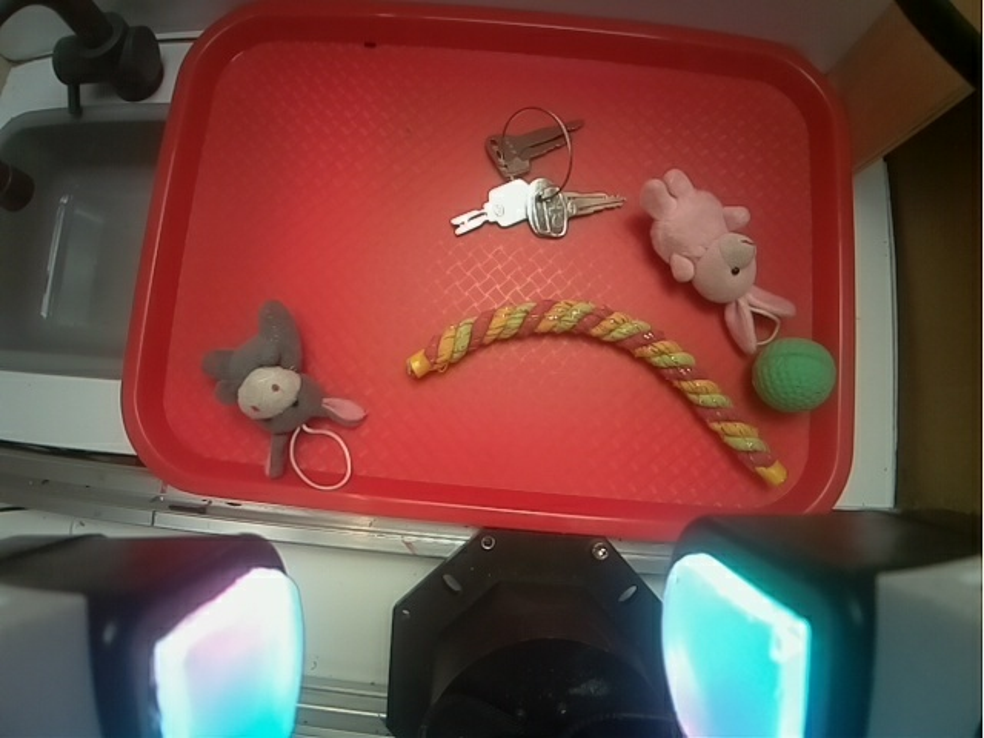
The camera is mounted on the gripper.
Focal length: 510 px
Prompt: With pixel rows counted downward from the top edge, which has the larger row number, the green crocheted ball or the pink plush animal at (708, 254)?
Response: The green crocheted ball.

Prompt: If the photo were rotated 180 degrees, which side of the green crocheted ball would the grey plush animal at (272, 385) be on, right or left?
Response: Right.

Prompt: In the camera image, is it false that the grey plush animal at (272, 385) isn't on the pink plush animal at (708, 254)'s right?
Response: No.

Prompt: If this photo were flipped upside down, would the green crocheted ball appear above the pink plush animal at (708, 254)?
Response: Yes.

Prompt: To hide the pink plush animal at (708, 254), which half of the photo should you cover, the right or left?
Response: Right.

